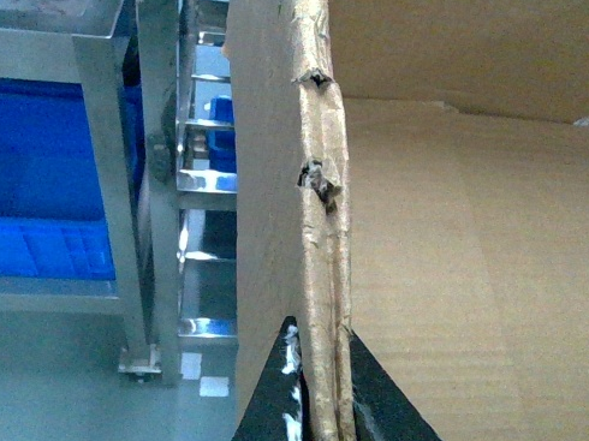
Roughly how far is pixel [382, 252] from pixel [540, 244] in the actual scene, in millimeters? 111 mm
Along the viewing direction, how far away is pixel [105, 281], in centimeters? 87.3 cm
